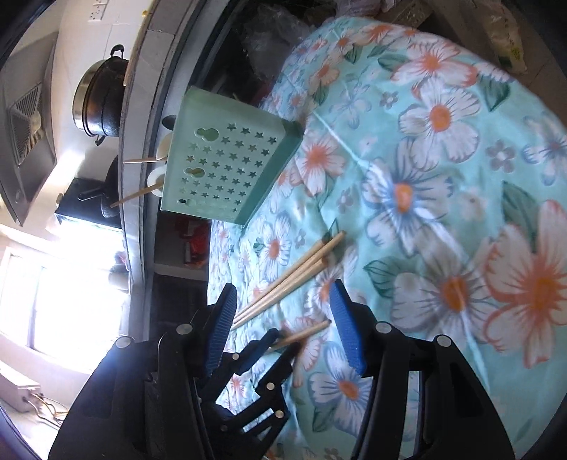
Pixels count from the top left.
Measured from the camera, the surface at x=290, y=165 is 226mm away.
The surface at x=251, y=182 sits 283mm from the camera.
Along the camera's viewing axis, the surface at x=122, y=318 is 1301mm out.
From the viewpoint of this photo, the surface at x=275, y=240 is 230mm away.
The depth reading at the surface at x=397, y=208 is 118mm.
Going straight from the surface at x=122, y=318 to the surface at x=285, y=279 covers 1795mm.
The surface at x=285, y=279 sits 202mm from the camera.
